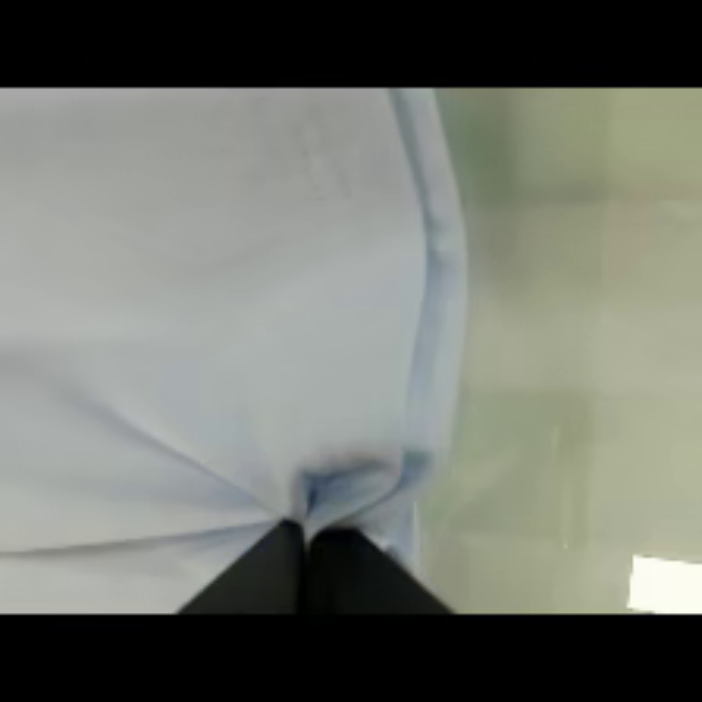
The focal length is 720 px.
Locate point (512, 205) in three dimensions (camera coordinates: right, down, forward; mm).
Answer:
(46, -41, 158)

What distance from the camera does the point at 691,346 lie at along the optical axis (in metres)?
0.16

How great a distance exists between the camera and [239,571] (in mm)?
149

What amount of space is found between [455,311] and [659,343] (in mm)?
45

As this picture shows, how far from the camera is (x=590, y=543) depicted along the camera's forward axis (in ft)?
0.62

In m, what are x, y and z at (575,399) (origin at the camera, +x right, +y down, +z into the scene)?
(0.065, 0.002, 0.172)

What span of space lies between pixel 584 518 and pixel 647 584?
25 millimetres

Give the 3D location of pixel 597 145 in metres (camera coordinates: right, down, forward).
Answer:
(0.060, -0.050, 0.147)

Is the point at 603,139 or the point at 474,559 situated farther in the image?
the point at 474,559

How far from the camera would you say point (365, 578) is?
147mm

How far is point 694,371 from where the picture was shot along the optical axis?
0.528 ft

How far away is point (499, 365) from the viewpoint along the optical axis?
0.574 feet

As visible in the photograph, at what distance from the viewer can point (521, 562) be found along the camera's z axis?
0.20 meters

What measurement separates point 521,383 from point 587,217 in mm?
42

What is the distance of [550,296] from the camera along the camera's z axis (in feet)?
0.54

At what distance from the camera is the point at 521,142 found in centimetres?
15.2

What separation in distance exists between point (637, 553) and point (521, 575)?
3.0cm

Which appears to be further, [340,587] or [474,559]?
[474,559]

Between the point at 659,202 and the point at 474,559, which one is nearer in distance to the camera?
the point at 659,202

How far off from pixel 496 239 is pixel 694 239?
4.0 cm
